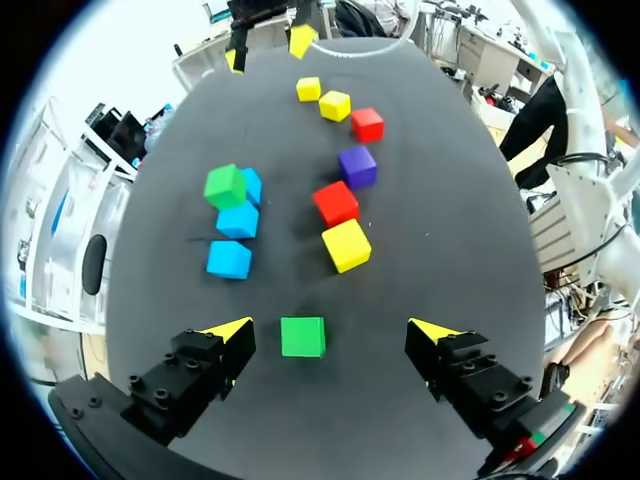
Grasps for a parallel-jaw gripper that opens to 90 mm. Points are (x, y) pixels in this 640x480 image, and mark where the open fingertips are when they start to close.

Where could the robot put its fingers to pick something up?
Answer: [[294, 95], [327, 91]]

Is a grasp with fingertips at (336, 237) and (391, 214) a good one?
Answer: No

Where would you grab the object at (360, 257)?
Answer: [[319, 262], [373, 238]]

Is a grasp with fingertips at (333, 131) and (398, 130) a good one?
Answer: Yes

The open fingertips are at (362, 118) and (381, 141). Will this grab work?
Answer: Yes

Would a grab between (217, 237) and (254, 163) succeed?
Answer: Yes

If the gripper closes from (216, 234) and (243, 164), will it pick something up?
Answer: Yes

